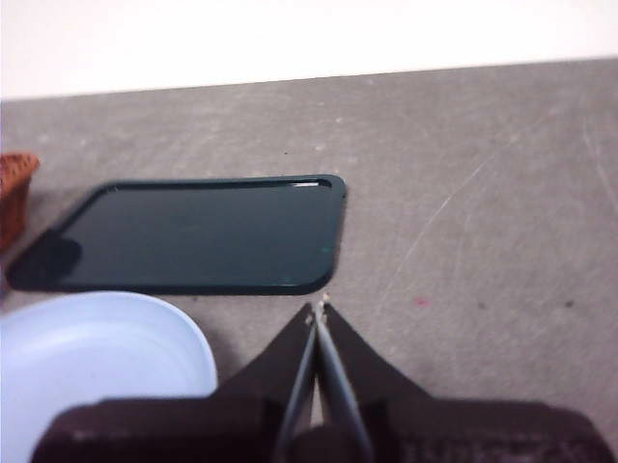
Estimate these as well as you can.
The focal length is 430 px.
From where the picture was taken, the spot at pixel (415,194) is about 39.6 cm away.
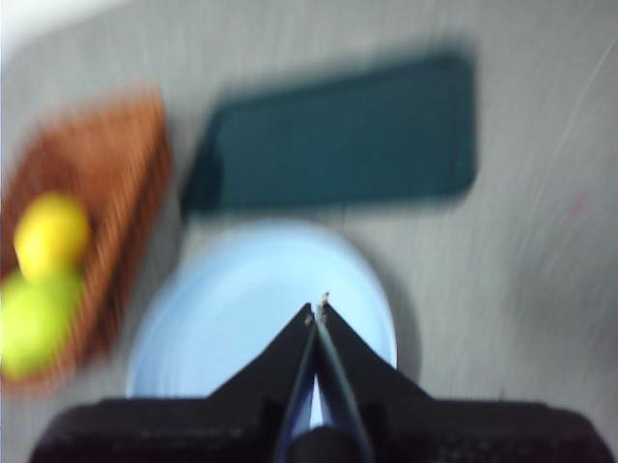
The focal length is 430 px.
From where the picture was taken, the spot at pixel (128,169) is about 36.4 cm away.
